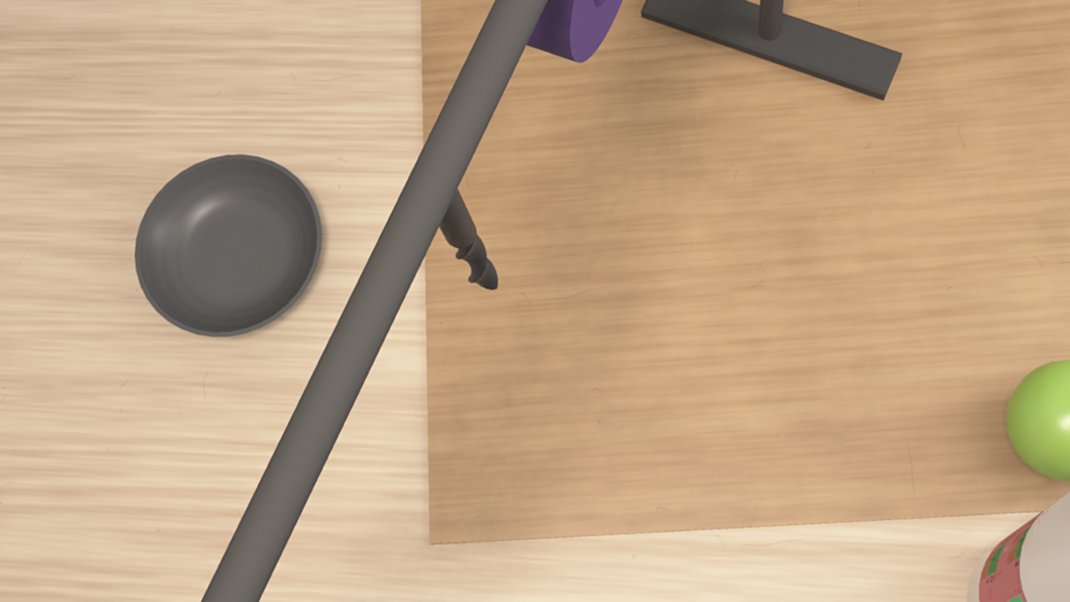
The camera sees the drill bit at a depth of 46.8 cm.
Straight-line distance, the bowl seen at (228,245) to the drill bit seen at (468,243): 48.2 cm.
For the bowl, the width is 11.7 cm.
Measured from the camera, the bowl is 91.8 cm away.
